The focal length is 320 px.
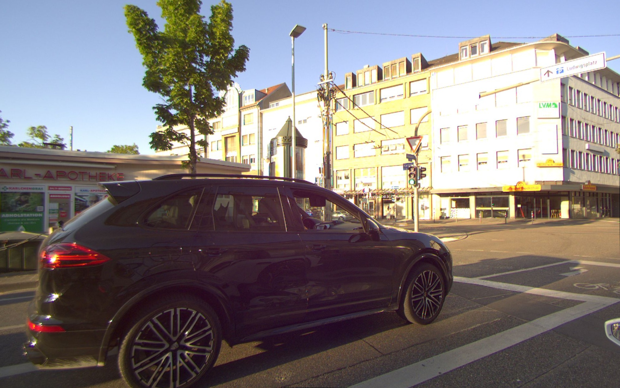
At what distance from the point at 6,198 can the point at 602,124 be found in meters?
53.0

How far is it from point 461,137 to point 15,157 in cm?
4157

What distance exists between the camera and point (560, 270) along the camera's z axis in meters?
6.87

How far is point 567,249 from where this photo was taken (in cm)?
976

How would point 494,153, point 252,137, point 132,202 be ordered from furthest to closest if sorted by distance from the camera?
point 252,137
point 494,153
point 132,202

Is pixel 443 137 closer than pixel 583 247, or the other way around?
pixel 583 247

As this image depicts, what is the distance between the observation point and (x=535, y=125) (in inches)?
1205

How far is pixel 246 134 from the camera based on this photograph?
5254 cm

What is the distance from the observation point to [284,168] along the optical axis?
13997 millimetres

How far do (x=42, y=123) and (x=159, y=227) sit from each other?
44276mm

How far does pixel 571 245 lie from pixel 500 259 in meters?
4.41

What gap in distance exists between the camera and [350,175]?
42.1 meters

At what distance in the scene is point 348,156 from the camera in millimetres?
42025

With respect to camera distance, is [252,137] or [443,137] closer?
[443,137]

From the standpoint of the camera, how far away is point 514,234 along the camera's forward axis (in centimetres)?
1426

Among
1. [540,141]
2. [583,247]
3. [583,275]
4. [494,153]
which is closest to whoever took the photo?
[583,275]

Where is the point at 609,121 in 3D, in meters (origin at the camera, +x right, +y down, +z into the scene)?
(35.61, -8.59, 38.14)

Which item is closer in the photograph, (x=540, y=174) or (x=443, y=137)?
(x=540, y=174)

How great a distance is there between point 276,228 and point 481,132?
42437 mm

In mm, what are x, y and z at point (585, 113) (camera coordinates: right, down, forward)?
(29608, -8631, 34420)

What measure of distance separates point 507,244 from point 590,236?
5.18 m

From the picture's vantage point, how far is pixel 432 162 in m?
35.9

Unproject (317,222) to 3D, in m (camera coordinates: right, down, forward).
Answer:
(0.07, 0.33, 4.19)
